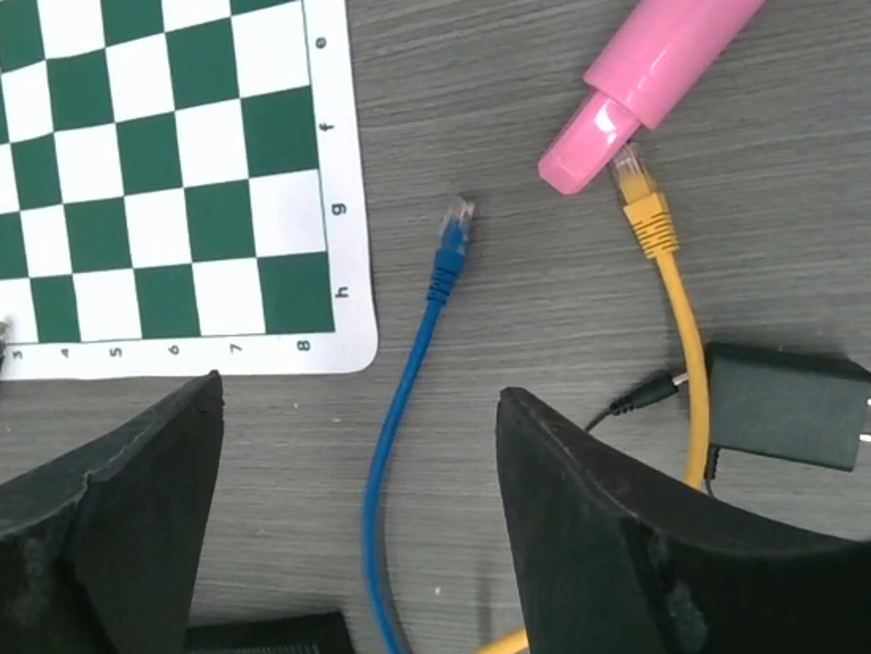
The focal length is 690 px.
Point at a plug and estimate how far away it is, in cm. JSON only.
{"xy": [792, 400], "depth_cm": 23.0}
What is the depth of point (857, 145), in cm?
23.5
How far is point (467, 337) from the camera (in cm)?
29.5
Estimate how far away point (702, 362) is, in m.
0.239
